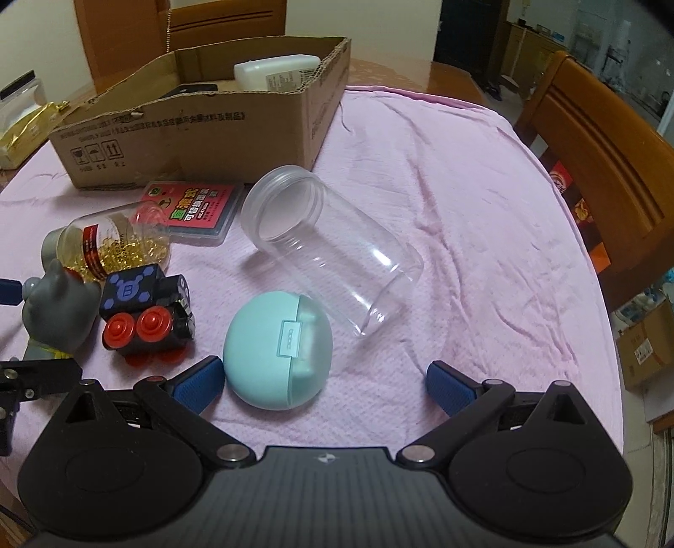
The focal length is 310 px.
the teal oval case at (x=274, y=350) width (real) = 5.0 centimeters
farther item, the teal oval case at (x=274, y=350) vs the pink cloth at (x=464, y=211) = the pink cloth
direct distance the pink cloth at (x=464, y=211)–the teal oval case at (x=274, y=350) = 16.4 centimeters
